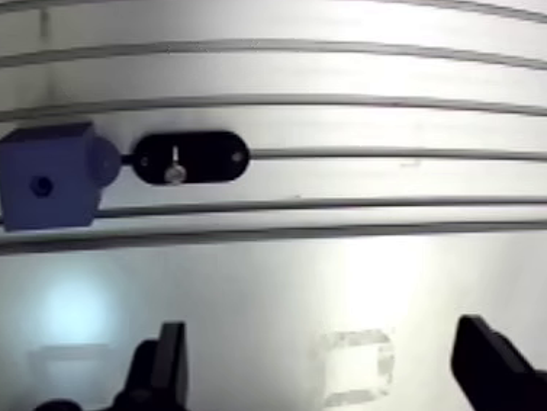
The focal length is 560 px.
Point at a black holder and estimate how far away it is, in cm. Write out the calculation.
Location: (206, 156)
Opposite edges: (125, 161), (250, 154)
Apparent size = sqrt((250 - 125)**2 + (161 - 154)**2) = 125 px
Real size ~ 11.1 cm
Depth = focal length * real size / apparent size = 560 * 11.1 / 125 = 49.7 cm
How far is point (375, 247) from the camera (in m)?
0.54
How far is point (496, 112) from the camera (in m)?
0.50
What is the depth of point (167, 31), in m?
0.45
